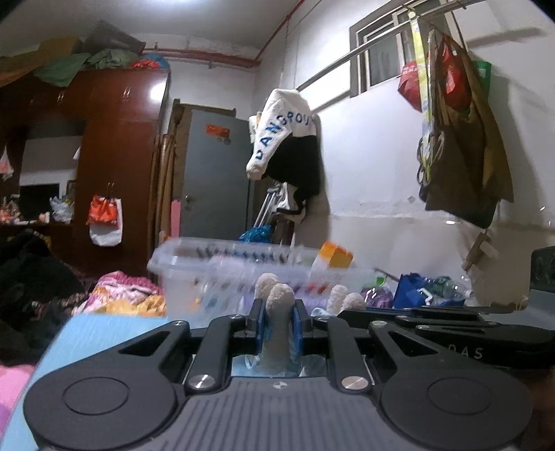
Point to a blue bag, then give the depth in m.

x=416, y=288, 0.78 m

